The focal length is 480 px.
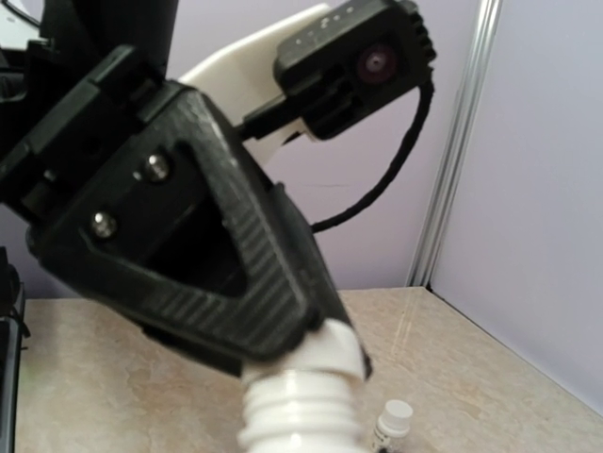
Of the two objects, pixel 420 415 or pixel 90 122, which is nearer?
pixel 90 122

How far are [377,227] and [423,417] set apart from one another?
43.0 cm

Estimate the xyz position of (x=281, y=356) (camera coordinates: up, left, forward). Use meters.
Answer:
(-0.024, 0.003, 0.089)

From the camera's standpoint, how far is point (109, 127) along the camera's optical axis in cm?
13.2

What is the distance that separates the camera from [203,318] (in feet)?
0.32

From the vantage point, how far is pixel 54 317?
58.0 cm

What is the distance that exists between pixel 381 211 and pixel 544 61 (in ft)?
1.29

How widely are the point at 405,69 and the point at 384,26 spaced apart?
18 millimetres

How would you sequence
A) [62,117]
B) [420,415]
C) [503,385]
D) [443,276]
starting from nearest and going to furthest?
1. [62,117]
2. [420,415]
3. [503,385]
4. [443,276]

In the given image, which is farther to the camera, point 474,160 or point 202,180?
point 474,160

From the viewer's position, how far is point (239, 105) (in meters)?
0.17

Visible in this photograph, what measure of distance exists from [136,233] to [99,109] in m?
0.04

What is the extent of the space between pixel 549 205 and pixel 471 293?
0.23 metres

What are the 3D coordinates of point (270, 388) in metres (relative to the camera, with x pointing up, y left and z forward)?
(-0.030, 0.005, 0.087)

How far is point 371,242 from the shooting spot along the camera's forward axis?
911 mm

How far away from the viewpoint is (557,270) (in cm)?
71.0

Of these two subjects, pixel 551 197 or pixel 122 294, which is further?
pixel 551 197

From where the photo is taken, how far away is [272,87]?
0.555 ft

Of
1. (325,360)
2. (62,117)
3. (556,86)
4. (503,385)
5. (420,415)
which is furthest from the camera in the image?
(556,86)

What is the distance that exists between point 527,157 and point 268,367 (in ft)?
2.62

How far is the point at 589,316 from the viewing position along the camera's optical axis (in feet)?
2.14

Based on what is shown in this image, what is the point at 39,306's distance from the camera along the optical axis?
0.60 m

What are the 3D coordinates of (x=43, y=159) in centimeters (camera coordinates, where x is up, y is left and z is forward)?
(1.9, 7.1, 12.5)
